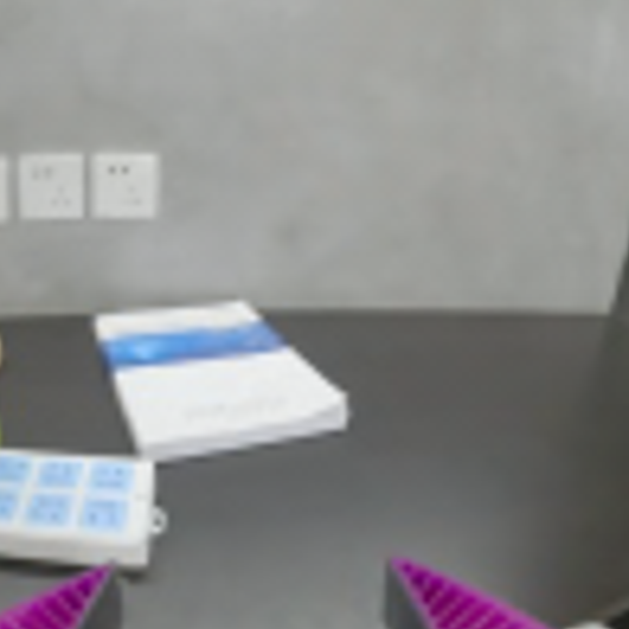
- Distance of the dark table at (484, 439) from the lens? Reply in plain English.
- The camera sees the dark table at (484, 439) at a depth of 583 mm.
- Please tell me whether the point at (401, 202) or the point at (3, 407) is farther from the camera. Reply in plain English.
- Out of the point at (401, 202) and the point at (3, 407), the one further from the camera is the point at (401, 202).
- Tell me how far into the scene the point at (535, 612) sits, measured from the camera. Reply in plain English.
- The scene depth at the point at (535, 612) is 359 mm.
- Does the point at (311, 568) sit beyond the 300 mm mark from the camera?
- Yes
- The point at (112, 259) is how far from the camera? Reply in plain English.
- The estimated depth of the point at (112, 259) from the camera is 744 mm.
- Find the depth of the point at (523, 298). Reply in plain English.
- The z-distance from the camera to the point at (523, 298) is 991 mm.
